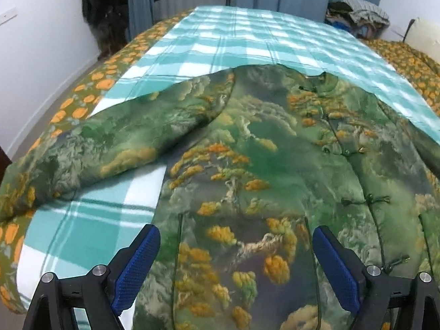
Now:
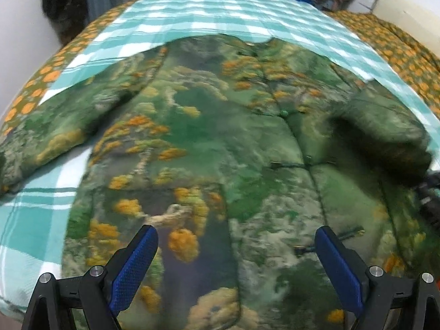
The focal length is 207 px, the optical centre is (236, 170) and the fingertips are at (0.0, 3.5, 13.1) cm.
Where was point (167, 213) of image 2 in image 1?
[262, 242]
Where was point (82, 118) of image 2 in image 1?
[157, 137]
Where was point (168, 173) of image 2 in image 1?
[257, 204]
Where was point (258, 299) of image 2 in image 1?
[332, 314]
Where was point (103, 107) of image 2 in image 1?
[181, 129]
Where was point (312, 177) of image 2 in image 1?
[372, 213]
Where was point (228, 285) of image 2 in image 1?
[312, 303]
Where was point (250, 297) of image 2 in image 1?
[327, 313]
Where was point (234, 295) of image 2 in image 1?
[316, 311]
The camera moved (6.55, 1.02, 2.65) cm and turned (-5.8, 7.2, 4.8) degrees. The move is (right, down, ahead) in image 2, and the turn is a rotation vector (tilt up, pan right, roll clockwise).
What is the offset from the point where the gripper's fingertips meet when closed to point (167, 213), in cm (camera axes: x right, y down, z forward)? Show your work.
In image 1: (262, 242)
Lens distortion: too large to triangulate
Depth by eye ~ 17.3 cm
Right of the camera ~ -6.1 cm
Down from the camera ~ 3.8 cm
Offset = (right, down, depth) - fingertips = (-6.1, 3.8, 17.3) - (0.0, 3.5, 13.1) = (-6.1, 0.3, 4.2) cm
Would closing now pinch that exact spot? no
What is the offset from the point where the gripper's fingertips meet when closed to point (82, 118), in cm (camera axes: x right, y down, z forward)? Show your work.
In image 1: (157, 137)
Lens distortion: too large to triangulate
Depth by eye ~ 21.7 cm
Right of the camera ~ -21.0 cm
Down from the camera ~ -7.1 cm
Offset = (right, down, depth) - fingertips = (-21.0, -7.1, 21.7) - (0.0, 3.5, 13.1) = (-21.0, -10.6, 8.6) cm
Would closing now pinch that exact spot? no
